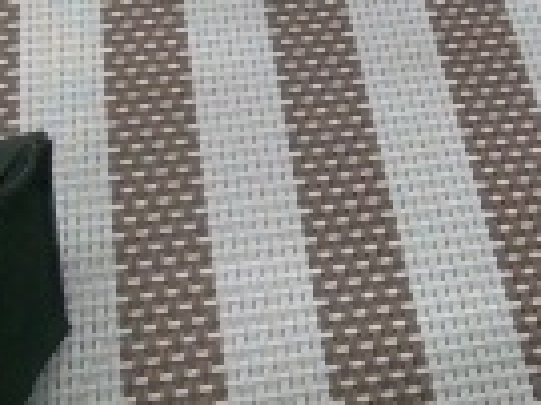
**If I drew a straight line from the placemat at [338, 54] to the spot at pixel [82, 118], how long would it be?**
Estimated: 0.035 m.

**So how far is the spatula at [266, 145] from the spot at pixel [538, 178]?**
I can't answer that: there isn't a spatula in the photo.

